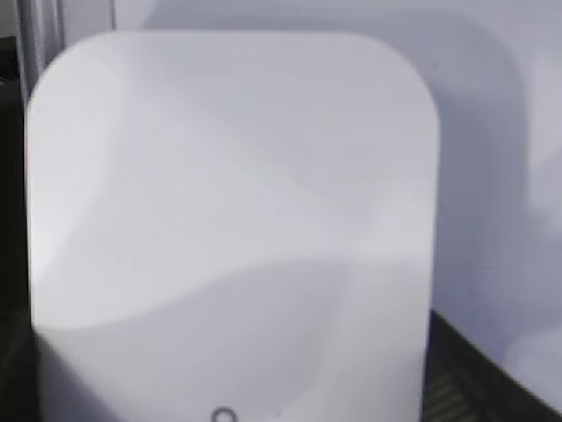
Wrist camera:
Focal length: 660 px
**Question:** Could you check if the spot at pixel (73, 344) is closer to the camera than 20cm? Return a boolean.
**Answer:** True

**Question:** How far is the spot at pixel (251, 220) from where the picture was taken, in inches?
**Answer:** 3.9

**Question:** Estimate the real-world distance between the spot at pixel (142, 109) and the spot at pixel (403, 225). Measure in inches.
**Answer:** 1.7

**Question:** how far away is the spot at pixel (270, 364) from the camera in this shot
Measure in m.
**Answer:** 0.103

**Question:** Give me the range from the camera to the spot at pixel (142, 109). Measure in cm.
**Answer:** 9.7

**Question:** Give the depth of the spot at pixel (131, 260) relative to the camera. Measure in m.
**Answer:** 0.100

